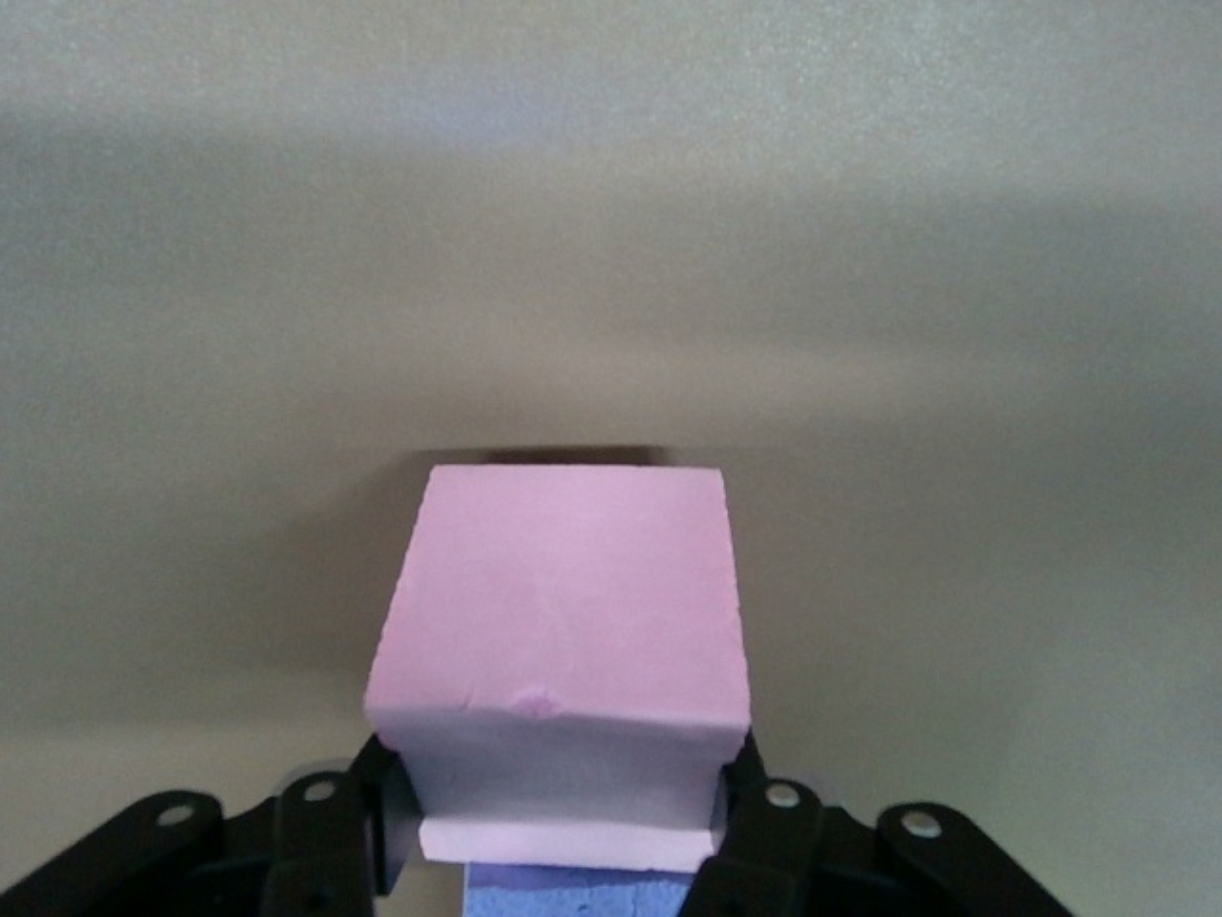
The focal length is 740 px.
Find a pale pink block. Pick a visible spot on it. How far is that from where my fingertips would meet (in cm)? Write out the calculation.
Where the fingertips would meet: at (570, 746), depth ~ 16.4 cm
Pale pink block: at (558, 692), depth ~ 11.8 cm
Ahead = object depth - fingertip depth = 11.8 - 16.4 = -4.6 cm
Right of the fingertips ~ 0.1 cm
Down from the fingertips ~ -2.6 cm
Distance = sqrt(ahead**2 + right**2 + down**2) = sqrt((-4.6)**2 + 0.1**2 + (-2.6)**2) = 5.3 cm
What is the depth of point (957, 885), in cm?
9.3
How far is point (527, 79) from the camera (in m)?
0.14
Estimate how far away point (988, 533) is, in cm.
20.0
